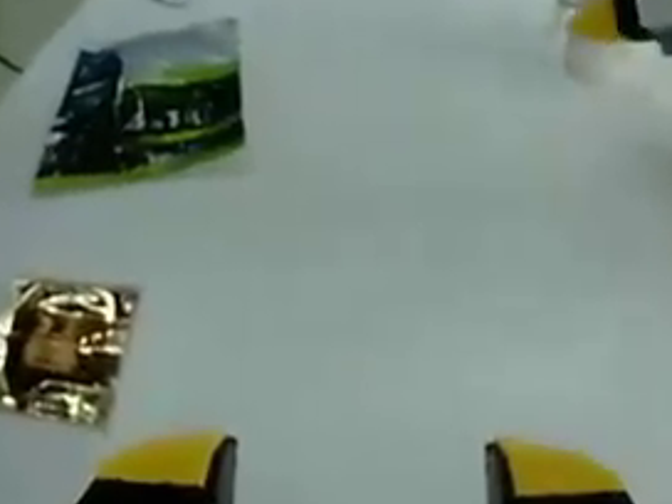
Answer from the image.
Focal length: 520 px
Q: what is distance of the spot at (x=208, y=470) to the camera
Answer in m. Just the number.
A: 0.097
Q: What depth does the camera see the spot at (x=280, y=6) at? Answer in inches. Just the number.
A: 14.8
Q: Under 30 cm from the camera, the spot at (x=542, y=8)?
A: Nope.
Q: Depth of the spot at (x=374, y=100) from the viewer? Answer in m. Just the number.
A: 0.297
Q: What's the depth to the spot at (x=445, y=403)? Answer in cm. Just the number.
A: 18.2
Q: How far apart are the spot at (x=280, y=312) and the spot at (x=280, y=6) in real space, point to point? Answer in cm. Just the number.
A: 27.7
